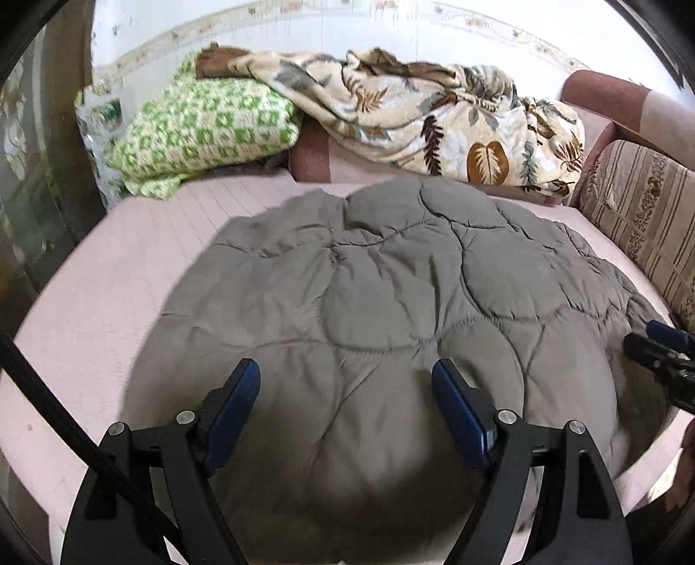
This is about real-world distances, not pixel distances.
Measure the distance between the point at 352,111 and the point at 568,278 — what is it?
1.703 ft

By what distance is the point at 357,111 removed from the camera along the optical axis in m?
0.491

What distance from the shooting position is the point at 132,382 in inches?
4.38

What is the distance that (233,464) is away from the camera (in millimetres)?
90

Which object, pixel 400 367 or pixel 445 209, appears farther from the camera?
pixel 445 209

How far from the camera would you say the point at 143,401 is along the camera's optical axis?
0.103 metres

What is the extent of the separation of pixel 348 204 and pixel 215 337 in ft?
0.546

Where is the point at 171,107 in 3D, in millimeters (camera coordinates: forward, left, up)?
(425, 419, 438)

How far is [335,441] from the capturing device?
99mm

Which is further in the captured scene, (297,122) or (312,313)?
(297,122)

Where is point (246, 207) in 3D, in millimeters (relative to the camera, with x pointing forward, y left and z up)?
(454, 185, 154)

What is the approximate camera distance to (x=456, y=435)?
75mm

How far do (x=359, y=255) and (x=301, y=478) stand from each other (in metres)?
0.137

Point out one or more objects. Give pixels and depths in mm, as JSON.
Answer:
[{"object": "pink bed", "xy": [130, 244], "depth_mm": 374}, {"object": "grey quilted garment", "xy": [391, 296], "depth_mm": 150}]

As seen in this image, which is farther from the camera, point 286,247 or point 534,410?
point 286,247

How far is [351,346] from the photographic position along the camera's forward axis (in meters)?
0.132

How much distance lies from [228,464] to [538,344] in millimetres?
163

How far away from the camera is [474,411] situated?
7.1cm
